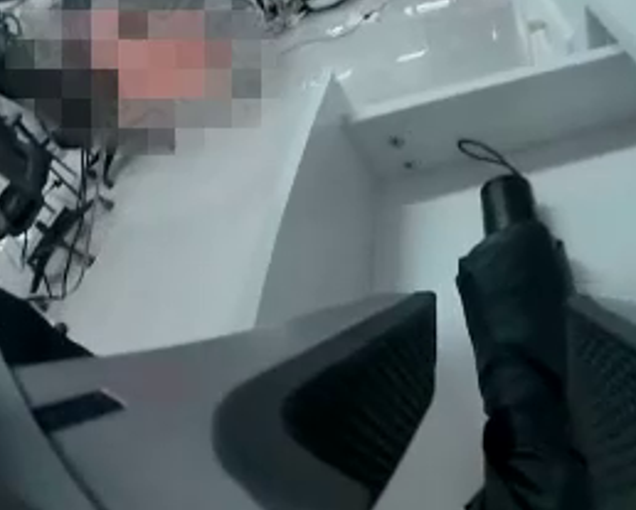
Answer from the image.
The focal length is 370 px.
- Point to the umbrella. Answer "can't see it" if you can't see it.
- (518, 358)
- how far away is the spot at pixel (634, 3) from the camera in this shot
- 13.9 centimeters.
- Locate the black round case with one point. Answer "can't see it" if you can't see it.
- can't see it
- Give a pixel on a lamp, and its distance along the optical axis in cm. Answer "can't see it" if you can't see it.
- can't see it
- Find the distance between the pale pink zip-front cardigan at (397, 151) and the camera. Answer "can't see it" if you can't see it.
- can't see it
